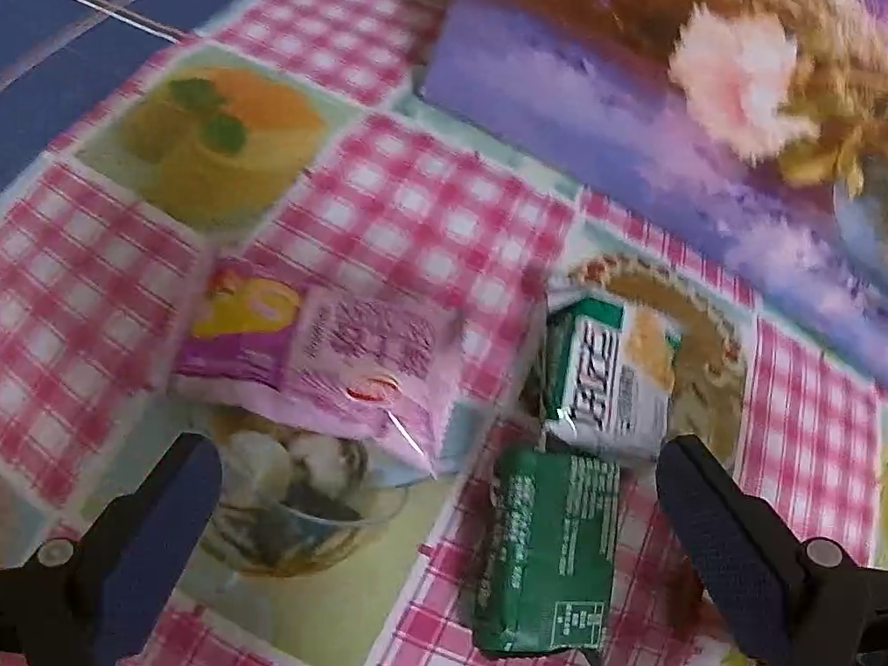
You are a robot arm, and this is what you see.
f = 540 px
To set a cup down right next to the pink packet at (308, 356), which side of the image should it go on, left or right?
left

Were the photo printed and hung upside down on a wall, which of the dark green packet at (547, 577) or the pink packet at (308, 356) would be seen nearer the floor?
the pink packet

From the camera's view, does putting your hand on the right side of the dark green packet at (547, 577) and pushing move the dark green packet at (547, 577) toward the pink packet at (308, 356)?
yes

